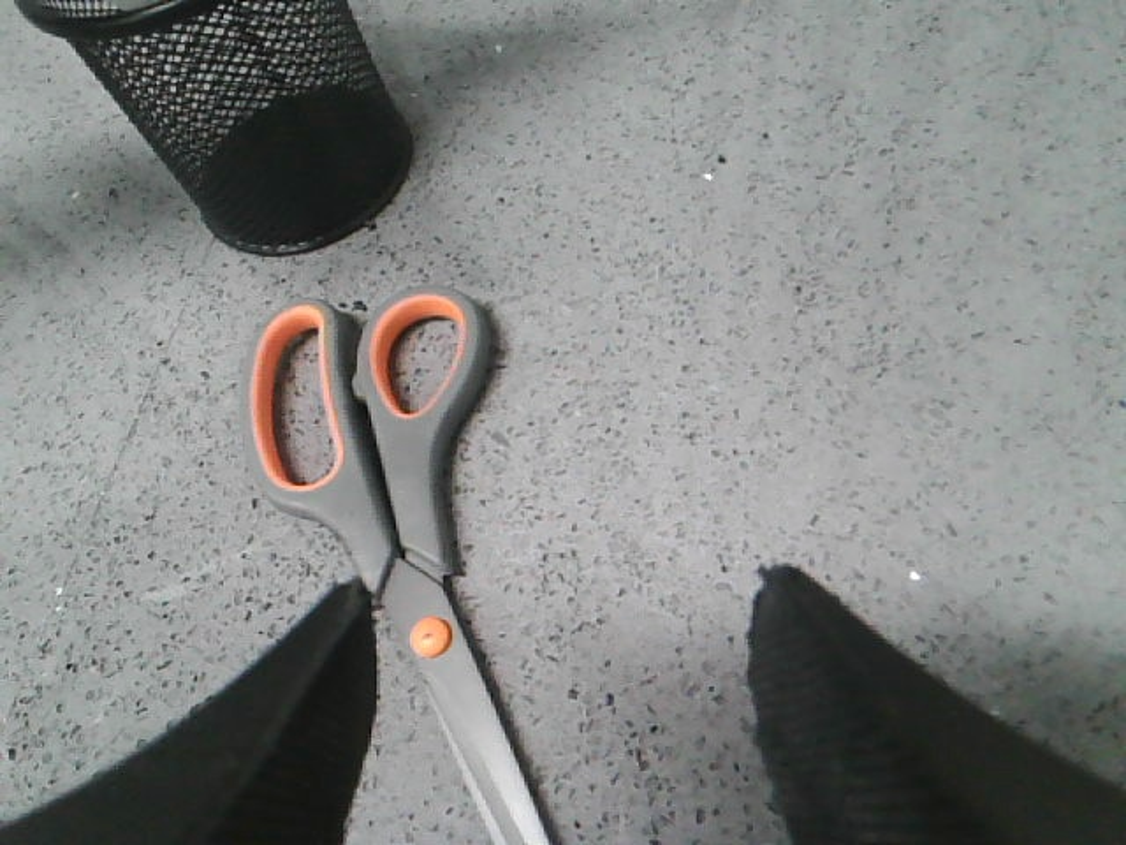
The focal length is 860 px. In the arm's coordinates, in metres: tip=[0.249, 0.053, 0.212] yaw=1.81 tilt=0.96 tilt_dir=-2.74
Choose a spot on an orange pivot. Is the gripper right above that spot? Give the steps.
Orange pivot: pixel (424, 634)
Going straight down, the gripper lands at: (674, 771)
Offset right in the image ≈ -0.058 m
Offset up in the image ≈ 0.035 m
Image right, in the arm's axes = (cos(yaw), sin(yaw)) = (cos(1.81), sin(1.81)) = (-0.237, 0.972)
Image up, in the arm's axes = (-sin(yaw), cos(yaw)) = (-0.972, -0.237)
Move = offset right × image right + offset up × image up = -0.058 × (-0.237, 0.972) + 0.035 × (-0.972, -0.237) = (-0.020, -0.065) m
Goal = tip + move = (0.249, 0.053) + (-0.020, -0.065) = (0.229, -0.012) m
Distance to move = √((-0.020)² + (-0.065)²) = 0.068 m
Lined up (within 0.02 m)? 0.068 ≥ 0.02, so no
